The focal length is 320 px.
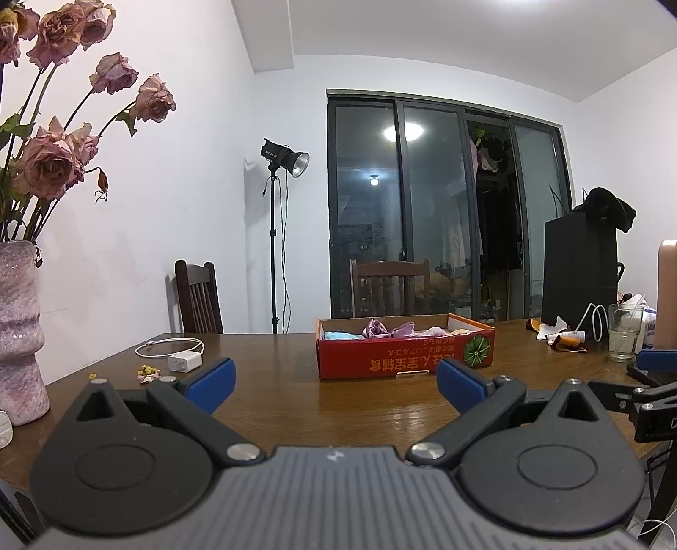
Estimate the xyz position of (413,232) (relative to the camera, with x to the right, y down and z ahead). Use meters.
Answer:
(0.596, -0.399, 2.412)

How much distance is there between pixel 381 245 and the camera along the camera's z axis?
2413mm

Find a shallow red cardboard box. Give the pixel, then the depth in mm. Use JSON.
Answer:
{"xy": [404, 353], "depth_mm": 521}

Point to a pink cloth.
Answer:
(404,329)

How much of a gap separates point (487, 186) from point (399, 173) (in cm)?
118.1

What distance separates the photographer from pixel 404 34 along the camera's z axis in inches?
74.23

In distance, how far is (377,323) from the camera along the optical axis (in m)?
0.728

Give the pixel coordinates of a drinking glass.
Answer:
(624,338)

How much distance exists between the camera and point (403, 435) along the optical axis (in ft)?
1.066

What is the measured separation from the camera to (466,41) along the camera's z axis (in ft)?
6.121

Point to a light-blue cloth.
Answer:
(340, 335)

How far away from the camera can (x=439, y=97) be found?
2264 millimetres

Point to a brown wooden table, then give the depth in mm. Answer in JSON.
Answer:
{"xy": [296, 402], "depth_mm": 433}

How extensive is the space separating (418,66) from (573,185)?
186.3cm

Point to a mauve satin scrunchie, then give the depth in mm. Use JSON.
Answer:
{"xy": [376, 328], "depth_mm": 700}

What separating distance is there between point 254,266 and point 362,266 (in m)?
0.949

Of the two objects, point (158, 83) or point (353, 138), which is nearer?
point (158, 83)

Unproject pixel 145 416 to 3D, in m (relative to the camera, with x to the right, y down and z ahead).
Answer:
(-0.061, 0.042, 0.080)

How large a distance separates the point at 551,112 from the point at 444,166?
150.8cm

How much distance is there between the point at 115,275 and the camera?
0.660 meters

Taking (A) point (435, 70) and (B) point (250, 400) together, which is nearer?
(B) point (250, 400)

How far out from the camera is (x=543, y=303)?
0.850m

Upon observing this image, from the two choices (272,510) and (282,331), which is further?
(282,331)
